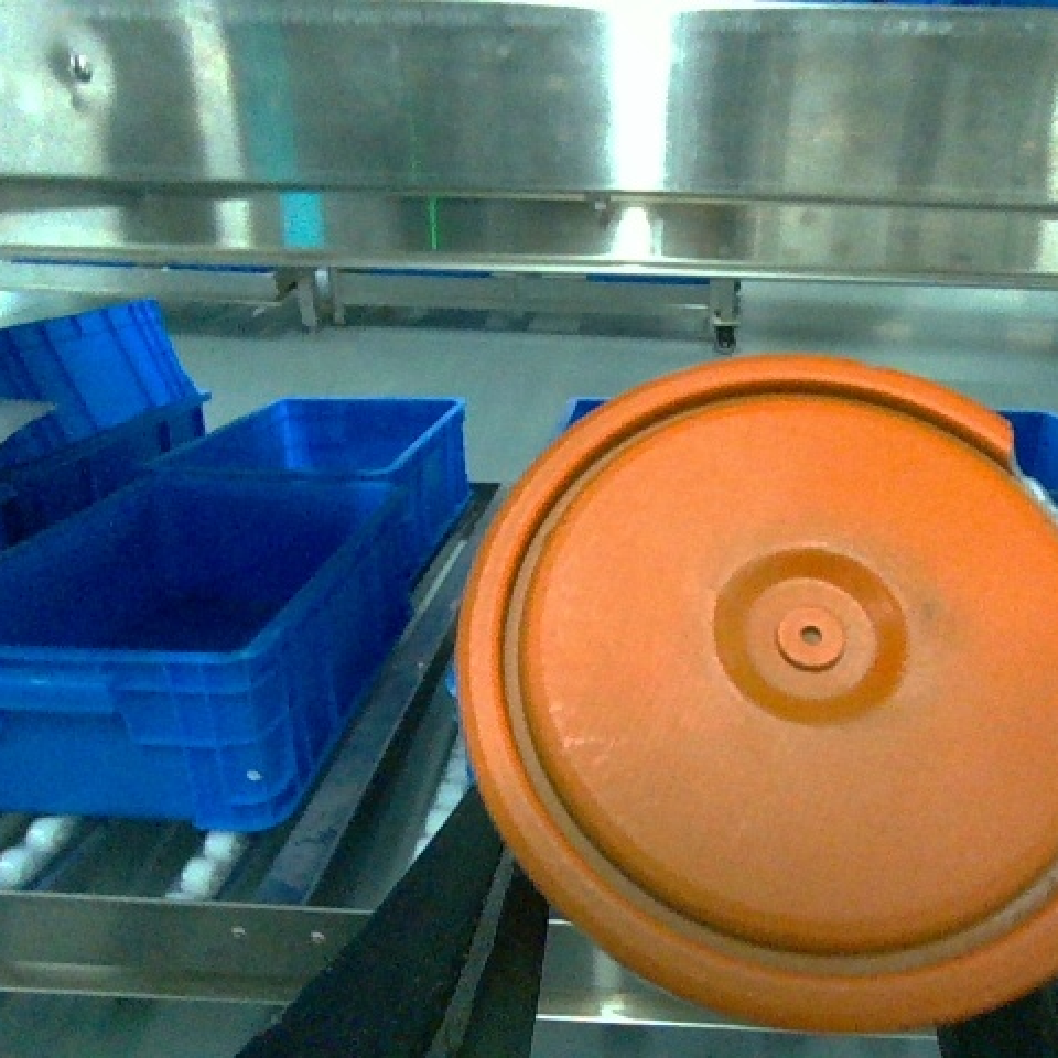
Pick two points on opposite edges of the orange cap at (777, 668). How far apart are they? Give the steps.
True span ≈ 5.1 cm
Endpoints: (621, 398), (976, 1010)
Apparent span = sqrt((976 - 621)^2 + (1010 - 398)^2) = 708 px
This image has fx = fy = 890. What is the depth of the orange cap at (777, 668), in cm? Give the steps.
Depth = focal length * true span / apparent span = 890 * 5.1 / 708 = 6.4 cm
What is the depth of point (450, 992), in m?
0.063
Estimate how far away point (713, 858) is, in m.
0.064
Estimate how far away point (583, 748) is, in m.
0.065
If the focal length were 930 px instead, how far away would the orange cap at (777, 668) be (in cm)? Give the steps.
Depth = focal length * true span / apparent span = 930 * 5.1 / 708 = 6.7 cm
